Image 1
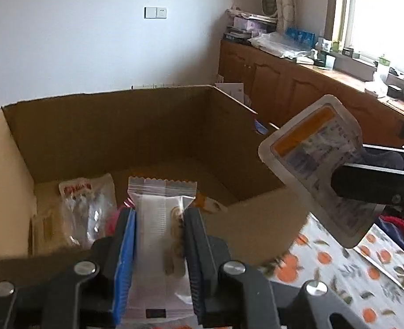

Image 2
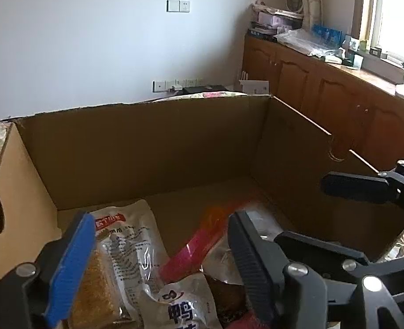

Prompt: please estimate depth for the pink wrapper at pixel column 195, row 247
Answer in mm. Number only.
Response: 220

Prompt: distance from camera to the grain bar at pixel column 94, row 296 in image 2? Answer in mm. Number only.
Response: 183

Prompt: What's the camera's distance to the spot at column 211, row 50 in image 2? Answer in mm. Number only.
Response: 1928

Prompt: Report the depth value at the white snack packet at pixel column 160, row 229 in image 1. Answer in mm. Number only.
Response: 115

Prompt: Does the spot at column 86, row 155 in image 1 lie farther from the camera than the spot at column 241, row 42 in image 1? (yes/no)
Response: no

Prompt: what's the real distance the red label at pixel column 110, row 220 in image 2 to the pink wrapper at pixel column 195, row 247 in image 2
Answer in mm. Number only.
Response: 110

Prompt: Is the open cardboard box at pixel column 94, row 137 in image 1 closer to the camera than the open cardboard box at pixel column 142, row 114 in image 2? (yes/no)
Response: no

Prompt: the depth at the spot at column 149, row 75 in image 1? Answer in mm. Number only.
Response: 1943

